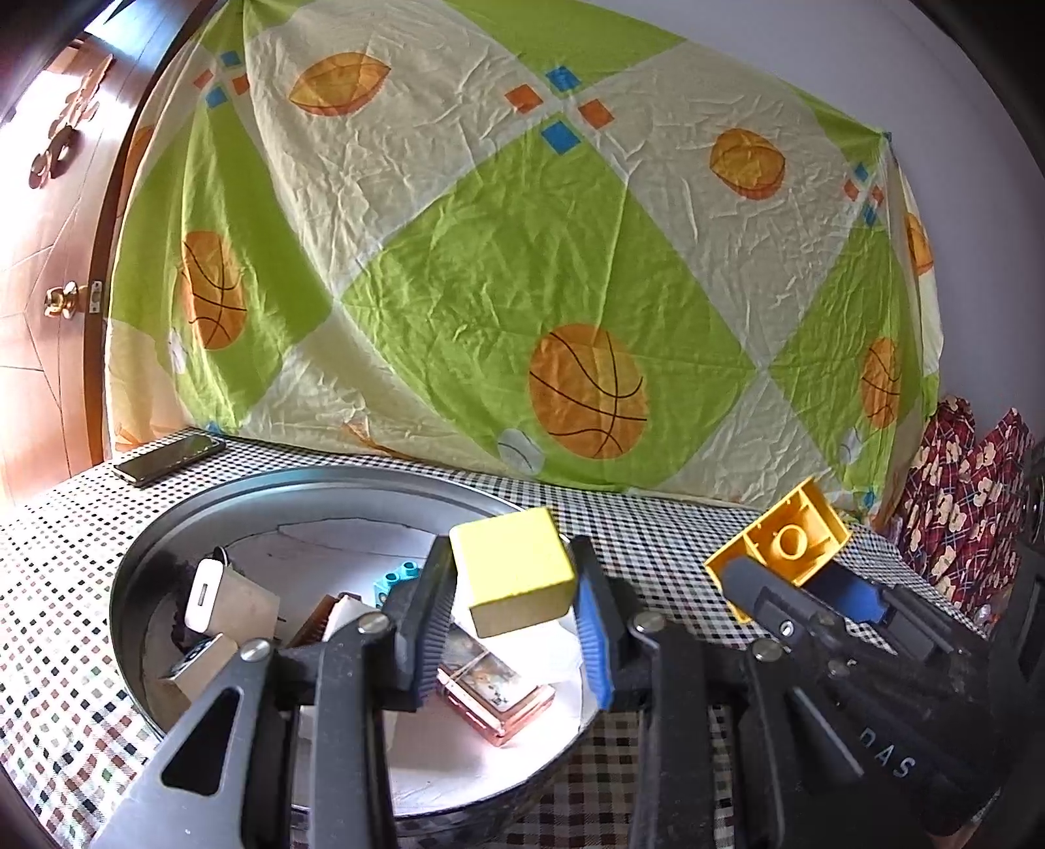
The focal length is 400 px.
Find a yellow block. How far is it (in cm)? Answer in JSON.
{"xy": [516, 576], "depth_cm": 9.8}
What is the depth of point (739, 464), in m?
0.501
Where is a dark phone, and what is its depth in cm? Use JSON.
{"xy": [179, 452], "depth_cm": 37.1}
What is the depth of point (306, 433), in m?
0.470
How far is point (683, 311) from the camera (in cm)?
43.3
